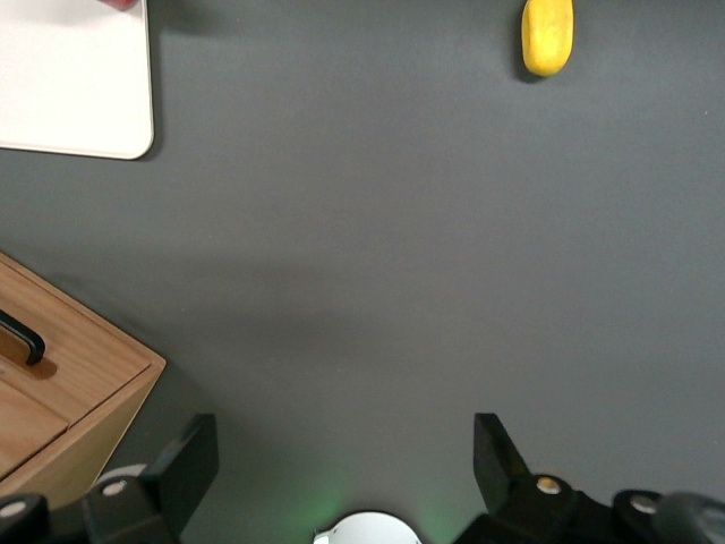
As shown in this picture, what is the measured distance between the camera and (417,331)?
571 mm

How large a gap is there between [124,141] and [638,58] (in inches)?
23.41

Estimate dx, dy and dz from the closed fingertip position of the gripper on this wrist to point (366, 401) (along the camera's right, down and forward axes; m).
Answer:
(0.007, 0.127, 0.452)

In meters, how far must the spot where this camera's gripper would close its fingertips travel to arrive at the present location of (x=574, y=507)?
0.084

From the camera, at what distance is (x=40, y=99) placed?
0.524 meters

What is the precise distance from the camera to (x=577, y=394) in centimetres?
57.9

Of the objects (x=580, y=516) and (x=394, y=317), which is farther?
(x=394, y=317)

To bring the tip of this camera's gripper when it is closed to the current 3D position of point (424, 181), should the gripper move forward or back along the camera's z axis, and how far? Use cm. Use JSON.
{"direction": "forward", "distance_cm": 36.3}

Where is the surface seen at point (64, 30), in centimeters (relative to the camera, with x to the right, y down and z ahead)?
(-35.2, -28.0, 50.0)

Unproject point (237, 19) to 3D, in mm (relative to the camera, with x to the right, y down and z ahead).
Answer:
(-146, -282, 483)

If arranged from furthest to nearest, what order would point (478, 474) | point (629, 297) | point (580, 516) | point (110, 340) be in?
point (110, 340) > point (629, 297) > point (478, 474) > point (580, 516)

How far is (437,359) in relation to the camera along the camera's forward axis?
58.1 centimetres

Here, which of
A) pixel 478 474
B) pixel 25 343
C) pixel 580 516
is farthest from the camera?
pixel 25 343

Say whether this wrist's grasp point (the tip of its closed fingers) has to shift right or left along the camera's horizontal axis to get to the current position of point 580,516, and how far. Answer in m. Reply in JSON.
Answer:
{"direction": "right", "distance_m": 0.054}

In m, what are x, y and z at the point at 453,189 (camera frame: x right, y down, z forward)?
(0.101, -0.098, 0.517)

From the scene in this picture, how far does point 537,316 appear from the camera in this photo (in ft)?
1.814

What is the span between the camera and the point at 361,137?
0.509 m

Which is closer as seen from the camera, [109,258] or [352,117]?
[352,117]

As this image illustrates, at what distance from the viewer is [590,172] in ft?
1.640

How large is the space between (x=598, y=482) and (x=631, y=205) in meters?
0.392

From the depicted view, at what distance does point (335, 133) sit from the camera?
51.0 centimetres

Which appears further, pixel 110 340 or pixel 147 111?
pixel 110 340

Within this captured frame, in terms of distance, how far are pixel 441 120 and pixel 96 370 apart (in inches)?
19.94

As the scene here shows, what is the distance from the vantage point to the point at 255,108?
1.669ft

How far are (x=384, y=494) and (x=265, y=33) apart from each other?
2.089ft

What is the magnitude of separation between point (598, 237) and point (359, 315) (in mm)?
308

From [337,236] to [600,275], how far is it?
1.076ft
